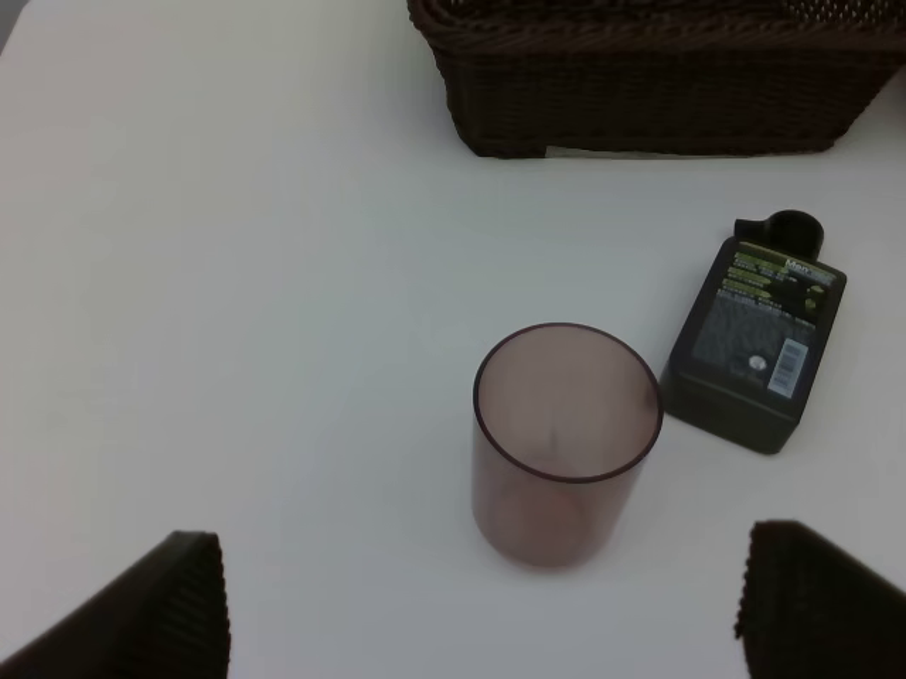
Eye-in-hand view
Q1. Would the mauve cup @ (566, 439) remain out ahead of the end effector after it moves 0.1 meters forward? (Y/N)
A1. Y

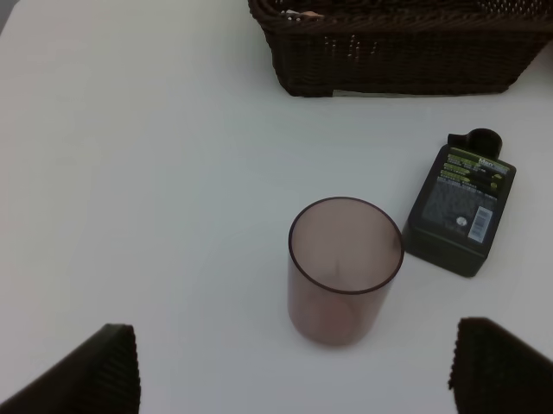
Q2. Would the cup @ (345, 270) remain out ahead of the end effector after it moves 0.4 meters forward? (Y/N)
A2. N

